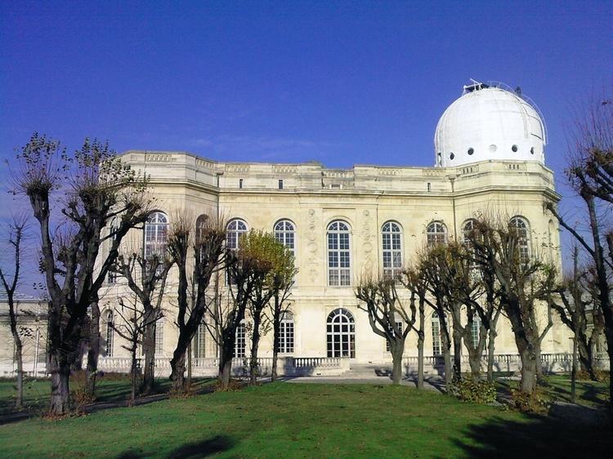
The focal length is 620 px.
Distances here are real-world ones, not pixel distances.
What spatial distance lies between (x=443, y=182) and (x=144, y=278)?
961 inches

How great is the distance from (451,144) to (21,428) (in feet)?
127

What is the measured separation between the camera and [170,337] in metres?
36.2

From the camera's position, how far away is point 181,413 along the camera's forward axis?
17.2 meters

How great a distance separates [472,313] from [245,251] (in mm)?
9967

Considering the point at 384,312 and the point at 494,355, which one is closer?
the point at 384,312

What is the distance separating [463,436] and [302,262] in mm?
26832

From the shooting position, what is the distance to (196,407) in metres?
18.8

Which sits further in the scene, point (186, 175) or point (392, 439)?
point (186, 175)

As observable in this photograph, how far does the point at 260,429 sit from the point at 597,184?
10.6 metres

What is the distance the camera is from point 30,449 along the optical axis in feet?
40.1

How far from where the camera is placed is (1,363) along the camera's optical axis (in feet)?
136

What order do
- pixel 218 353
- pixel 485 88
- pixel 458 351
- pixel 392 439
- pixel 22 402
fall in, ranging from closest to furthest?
pixel 392 439
pixel 22 402
pixel 458 351
pixel 218 353
pixel 485 88

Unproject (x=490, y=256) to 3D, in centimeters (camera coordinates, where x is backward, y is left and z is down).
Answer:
(-2066, -619, 89)

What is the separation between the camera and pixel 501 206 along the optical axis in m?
40.2

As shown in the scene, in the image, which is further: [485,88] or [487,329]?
[485,88]

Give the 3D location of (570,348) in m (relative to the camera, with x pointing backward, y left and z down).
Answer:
(-40.53, -17.37, 7.84)

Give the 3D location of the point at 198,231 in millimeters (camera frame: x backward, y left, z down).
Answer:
(-30797, 5421, 102)

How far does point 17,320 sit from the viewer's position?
45.4 m

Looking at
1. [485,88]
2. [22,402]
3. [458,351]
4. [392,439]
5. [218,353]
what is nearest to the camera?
[392,439]

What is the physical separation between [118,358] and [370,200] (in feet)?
61.9

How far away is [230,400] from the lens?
20.7 metres

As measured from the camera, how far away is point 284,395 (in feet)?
72.8
